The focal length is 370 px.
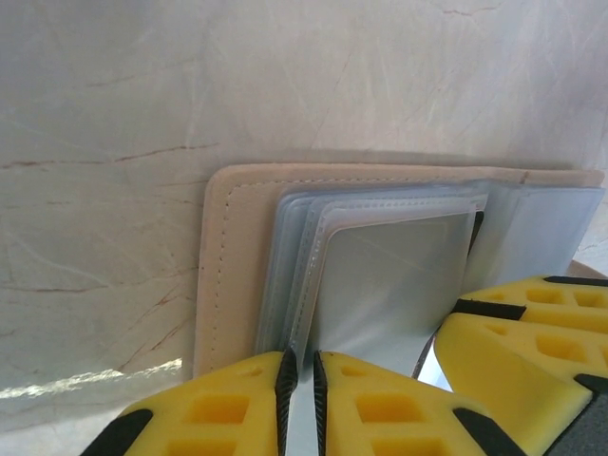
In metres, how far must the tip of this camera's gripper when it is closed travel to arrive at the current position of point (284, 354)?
0.01

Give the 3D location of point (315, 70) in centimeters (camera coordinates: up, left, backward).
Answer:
(3.0, -0.3, -7.0)

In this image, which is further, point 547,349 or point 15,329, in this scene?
point 547,349

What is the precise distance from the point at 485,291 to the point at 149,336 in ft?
0.33

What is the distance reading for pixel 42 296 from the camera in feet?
0.21

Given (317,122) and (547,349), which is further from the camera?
(547,349)

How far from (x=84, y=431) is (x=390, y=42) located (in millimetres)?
107

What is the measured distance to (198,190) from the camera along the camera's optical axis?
0.07m

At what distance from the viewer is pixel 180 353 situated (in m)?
0.09

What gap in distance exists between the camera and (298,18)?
0.209ft

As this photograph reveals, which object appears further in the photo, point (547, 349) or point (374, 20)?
point (547, 349)

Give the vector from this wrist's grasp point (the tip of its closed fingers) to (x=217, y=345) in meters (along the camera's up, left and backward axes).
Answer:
(0.009, 0.019, 0.008)

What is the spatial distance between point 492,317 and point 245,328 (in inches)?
3.02

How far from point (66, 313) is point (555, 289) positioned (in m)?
0.13

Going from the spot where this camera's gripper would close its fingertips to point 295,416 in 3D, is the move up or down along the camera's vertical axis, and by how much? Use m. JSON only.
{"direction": "down", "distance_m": 0.019}

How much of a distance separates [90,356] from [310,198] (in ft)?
0.18

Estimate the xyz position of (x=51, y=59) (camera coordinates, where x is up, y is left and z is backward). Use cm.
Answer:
(2.3, 3.3, -5.0)

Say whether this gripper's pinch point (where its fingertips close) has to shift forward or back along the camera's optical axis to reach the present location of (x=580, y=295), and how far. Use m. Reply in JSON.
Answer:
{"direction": "forward", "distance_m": 0.022}

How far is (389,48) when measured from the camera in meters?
0.08

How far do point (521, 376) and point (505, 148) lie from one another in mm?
66

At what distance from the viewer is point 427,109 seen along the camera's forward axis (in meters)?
0.09

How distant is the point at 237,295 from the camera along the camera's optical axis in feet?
0.27

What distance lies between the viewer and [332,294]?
9.0 centimetres

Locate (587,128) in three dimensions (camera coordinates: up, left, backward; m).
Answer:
(0.037, -0.105, -0.135)

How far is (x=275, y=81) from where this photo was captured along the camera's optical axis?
0.07 metres
